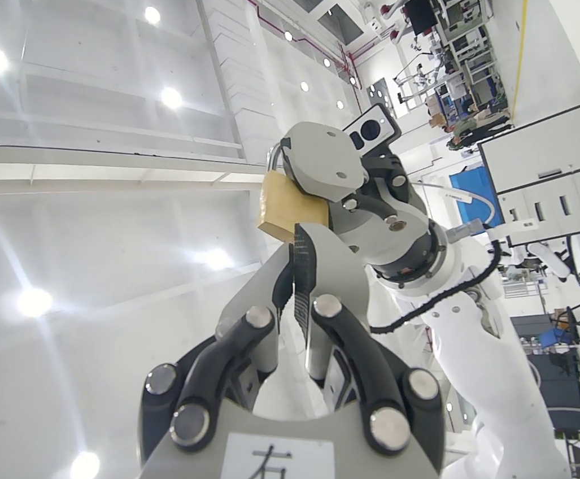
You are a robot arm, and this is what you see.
- the spot at pixel (554, 79) camera range: 8.3 feet
- lens-to-brass padlock seen at (284, 205) distance: 0.5 feet
- depth reading for the spot at pixel (15, 186): 9.9 feet
- the spot at pixel (264, 4) z-depth: 18.6 feet
